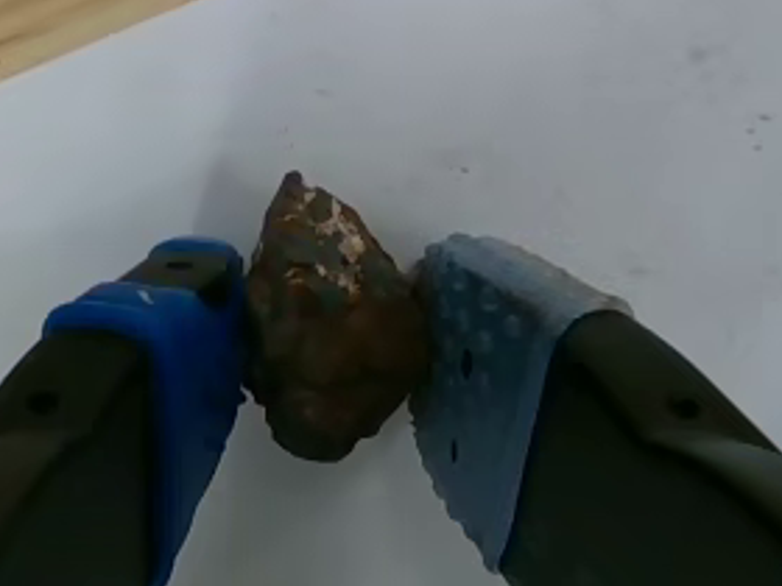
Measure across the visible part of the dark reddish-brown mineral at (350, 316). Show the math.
Physical size ≈ 1.9 cm
Opposite edges: (253, 319), (423, 314)
Size in pixels = √((423 - 253)² + (319 - 314)²) = 170 px
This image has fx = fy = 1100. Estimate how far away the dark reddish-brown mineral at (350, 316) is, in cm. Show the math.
Distance from the camera = focal length × physical size / size in pixels = 1100 × 1.9 / 170 = 12.3 cm
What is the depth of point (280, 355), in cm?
12.3
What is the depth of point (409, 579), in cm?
13.1
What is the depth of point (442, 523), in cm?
12.8
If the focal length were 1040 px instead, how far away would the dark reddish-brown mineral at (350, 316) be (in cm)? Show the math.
Distance from the camera = focal length × physical size / size in pixels = 1040 × 1.9 / 170 = 11.6 cm
